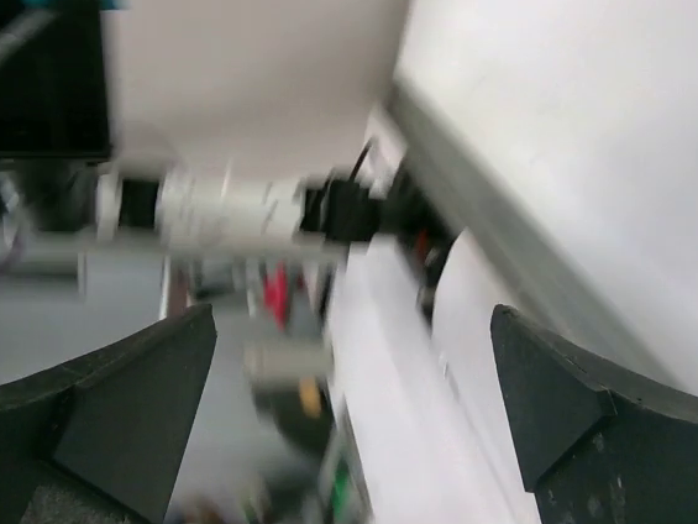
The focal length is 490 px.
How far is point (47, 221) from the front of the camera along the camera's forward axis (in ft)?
1.01

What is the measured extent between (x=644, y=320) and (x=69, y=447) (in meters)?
0.31

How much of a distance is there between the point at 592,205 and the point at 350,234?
284 millimetres

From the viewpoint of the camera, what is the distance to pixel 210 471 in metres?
2.82

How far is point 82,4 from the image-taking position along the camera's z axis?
0.663ft

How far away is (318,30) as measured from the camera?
738 mm

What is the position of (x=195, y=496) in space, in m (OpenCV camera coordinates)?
(-0.888, 1.359, 2.858)

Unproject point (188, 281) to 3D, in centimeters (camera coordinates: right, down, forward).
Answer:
(-40.2, 4.8, 123.4)

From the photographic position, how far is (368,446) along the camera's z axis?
0.81 meters

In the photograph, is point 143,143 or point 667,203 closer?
point 667,203

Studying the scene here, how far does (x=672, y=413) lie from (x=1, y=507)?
9.3 centimetres

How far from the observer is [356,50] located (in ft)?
2.50

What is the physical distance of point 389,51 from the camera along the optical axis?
0.77 m

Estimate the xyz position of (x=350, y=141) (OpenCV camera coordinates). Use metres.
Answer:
(0.003, -0.213, 0.855)

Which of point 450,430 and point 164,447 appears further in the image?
point 450,430

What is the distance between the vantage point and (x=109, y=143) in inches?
9.29

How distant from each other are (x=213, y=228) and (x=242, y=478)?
271.5 cm

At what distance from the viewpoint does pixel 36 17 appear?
0.639ft

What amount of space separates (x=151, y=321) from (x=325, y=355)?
1.99m

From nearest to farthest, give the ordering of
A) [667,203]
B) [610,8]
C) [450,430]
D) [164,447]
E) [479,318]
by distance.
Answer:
[164,447], [667,203], [610,8], [479,318], [450,430]

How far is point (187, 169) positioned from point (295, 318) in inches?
35.16

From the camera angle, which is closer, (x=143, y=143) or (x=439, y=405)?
(x=439, y=405)

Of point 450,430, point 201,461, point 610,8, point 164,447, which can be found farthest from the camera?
point 201,461
